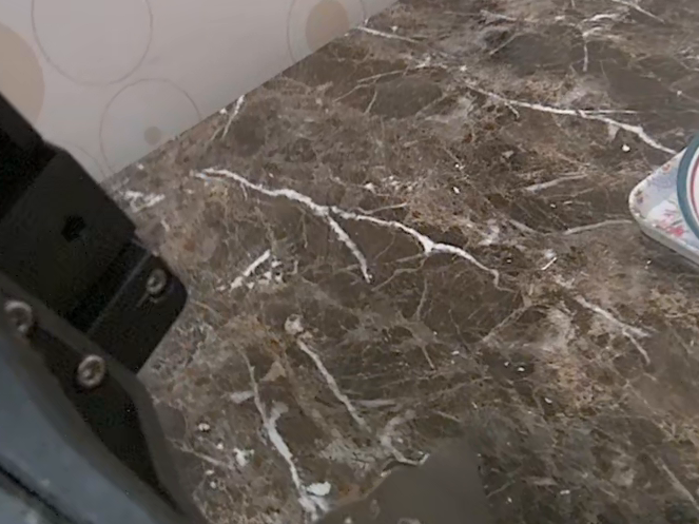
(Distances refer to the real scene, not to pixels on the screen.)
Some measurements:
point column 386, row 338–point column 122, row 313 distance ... 10.4 inches
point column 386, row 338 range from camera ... 16.7 inches
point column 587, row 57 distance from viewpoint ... 23.1 inches
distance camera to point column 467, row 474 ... 13.4 inches
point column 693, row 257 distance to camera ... 15.2 inches
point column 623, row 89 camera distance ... 21.2 inches
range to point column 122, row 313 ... 6.8 inches
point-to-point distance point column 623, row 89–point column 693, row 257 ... 7.7 inches
